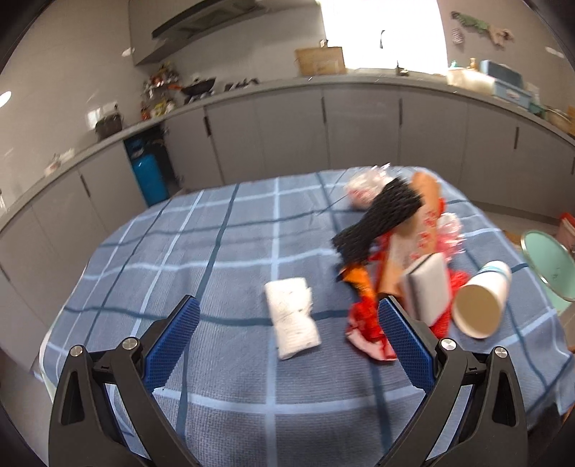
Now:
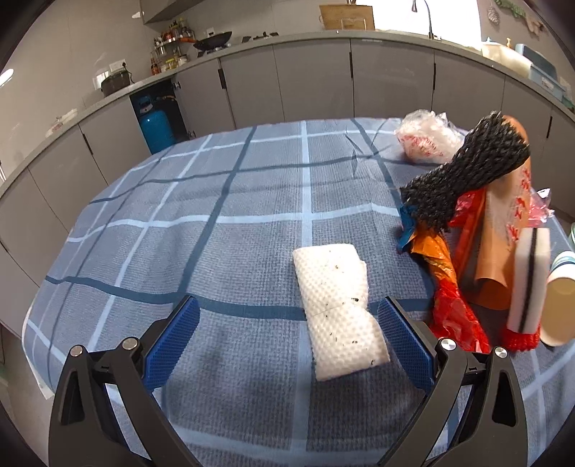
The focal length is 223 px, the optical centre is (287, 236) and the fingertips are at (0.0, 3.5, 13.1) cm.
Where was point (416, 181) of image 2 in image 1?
[339, 235]
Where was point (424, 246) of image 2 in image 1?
[352, 275]
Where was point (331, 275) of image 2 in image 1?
[286, 297]
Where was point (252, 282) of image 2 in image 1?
[240, 304]
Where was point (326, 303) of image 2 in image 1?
[282, 314]
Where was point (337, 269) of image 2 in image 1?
[291, 293]
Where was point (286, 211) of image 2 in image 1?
[261, 257]
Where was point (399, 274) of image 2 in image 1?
[334, 295]
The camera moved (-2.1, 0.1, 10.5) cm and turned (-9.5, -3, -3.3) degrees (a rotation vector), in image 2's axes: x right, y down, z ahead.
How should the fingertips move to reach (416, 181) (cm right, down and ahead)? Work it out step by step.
Match in image 1: (339, 235)
Lens distortion: too large to triangulate
Depth ≈ 14.3 cm
Right of the camera ≈ 9.6 cm
Down from the camera ≈ -4.1 cm
Offset = (right, down, depth) − fingertips = (9.6, -4.1, 14.3) − (0.0, 3.5, 13.1) = (9.6, -7.6, 1.2) cm
Between the fingers? no
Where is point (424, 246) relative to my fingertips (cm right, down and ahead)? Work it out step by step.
Match in image 1: (352, 275)
Lens distortion: too large to triangulate
Depth ≈ 15.5 cm
Right of the camera ≈ 11.1 cm
Down from the camera ≈ 0.9 cm
Offset = (right, down, depth) − fingertips = (11.1, 0.9, 15.5) − (0.0, 3.5, 13.1) = (11.1, -2.6, 2.4) cm
Between the fingers? no
